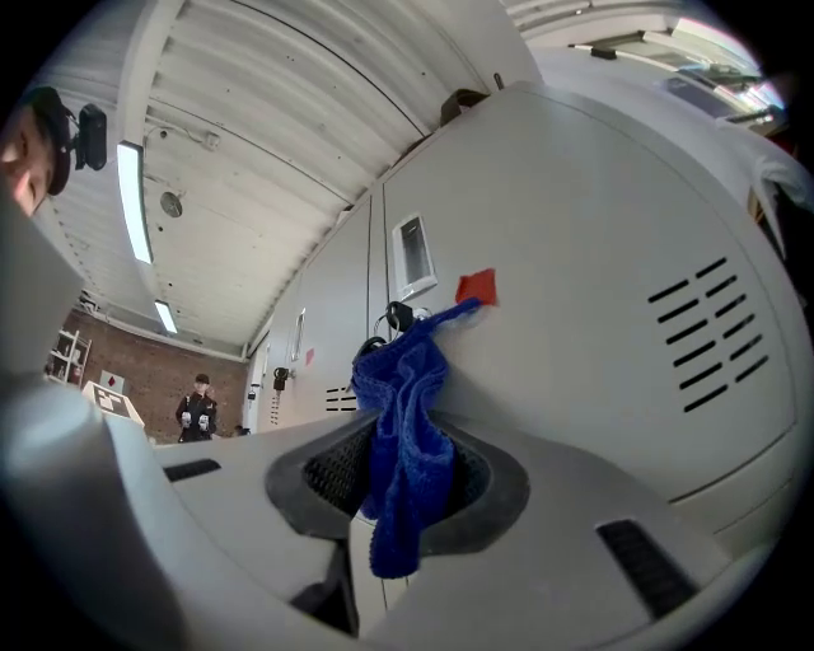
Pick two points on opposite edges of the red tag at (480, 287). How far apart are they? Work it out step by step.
True size ~ 2.6 cm
Edge pixels: (458, 287), (495, 287)
Size in the image = 495 - 458 = 37 px
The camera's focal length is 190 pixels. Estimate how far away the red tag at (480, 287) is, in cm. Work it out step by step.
Distance from the camera = focal length * true size / size in the image = 190 * 2.6 / 37 = 13.4 cm
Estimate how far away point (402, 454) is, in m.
0.08
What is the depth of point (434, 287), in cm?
15.5
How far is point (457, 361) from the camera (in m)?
0.12
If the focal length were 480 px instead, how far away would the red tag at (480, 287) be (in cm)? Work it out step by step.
Distance from the camera = focal length * true size / size in the image = 480 * 2.6 / 37 = 33.7 cm
